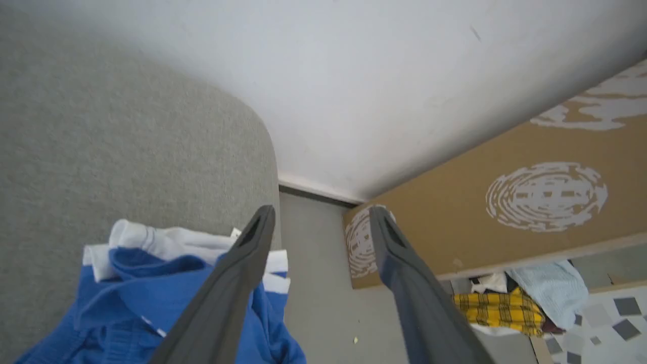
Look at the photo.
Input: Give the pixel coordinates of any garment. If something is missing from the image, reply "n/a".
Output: (x=146, y=304)
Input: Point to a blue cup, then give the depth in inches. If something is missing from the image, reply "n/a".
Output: n/a
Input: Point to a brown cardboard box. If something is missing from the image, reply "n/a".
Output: (x=505, y=201)
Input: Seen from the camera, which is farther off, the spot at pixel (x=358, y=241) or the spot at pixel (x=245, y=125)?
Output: The spot at pixel (x=358, y=241)
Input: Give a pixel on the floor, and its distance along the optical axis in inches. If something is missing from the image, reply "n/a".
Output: (x=319, y=313), 24.1 inches
